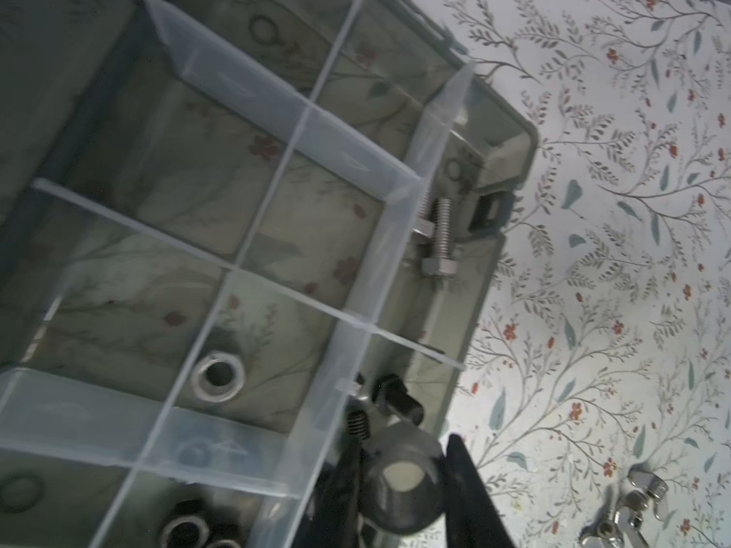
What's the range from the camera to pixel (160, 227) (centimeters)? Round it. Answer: The depth is 18 cm.
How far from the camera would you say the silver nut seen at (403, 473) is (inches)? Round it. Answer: I'd say 3 in.
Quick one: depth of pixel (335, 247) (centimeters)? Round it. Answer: I'd say 20 cm.
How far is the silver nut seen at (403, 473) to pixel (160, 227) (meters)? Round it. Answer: It comes to 0.16 m.
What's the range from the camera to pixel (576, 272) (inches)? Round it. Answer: I'd estimate 11 in.
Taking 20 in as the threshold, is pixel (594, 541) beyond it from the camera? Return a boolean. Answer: False
